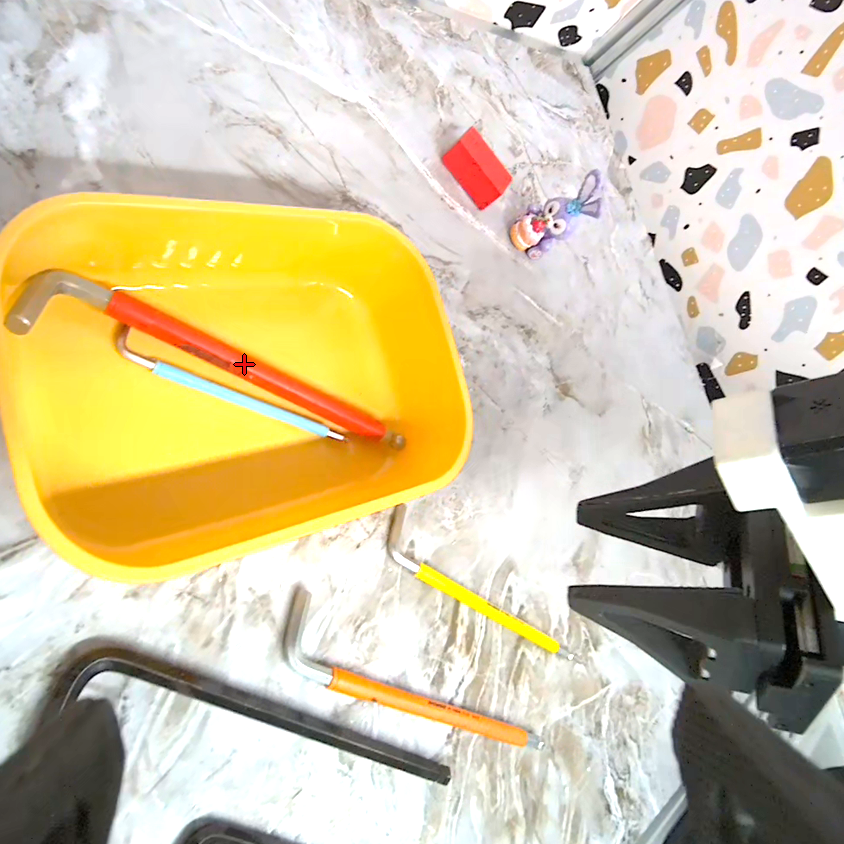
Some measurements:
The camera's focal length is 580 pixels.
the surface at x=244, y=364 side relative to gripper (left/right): Left
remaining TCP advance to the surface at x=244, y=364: 24.1 centimeters
